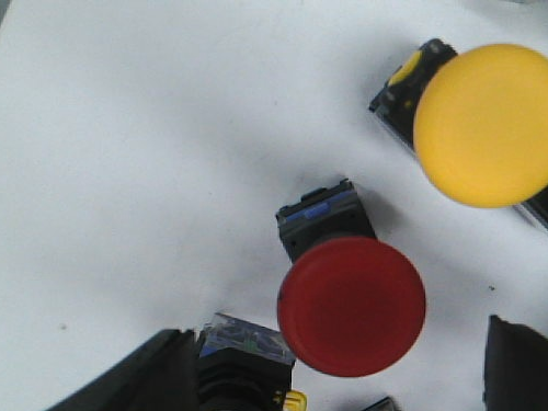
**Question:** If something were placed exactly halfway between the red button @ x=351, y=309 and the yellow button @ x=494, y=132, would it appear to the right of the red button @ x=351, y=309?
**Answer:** Yes

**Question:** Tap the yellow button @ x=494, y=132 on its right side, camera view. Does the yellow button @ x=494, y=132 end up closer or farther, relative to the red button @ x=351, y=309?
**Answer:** Closer

